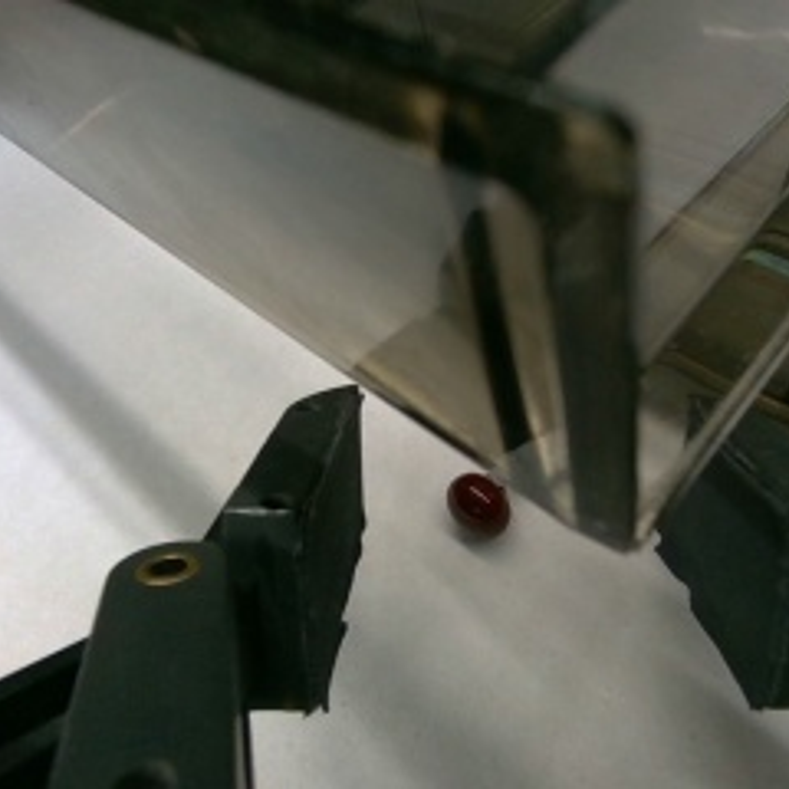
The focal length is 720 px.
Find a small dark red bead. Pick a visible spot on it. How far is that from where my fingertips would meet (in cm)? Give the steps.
Where the fingertips would meet: at (509, 435), depth ≈ 11.2 cm
Small dark red bead: at (475, 501), depth ≈ 11.5 cm
Ahead = object depth − fingertip depth = 11.5 − 11.2 = 0.3 cm
Right of the fingertips ≈ -0.5 cm
Down from the fingertips ≈ 1.1 cm
Straight-line distance = √(ahead² + right² + down²) = √(0.3² + (-0.5)² + 1.1²) = 1.2 cm
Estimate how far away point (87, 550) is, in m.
0.132
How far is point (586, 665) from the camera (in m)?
0.105
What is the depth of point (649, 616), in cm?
10.8
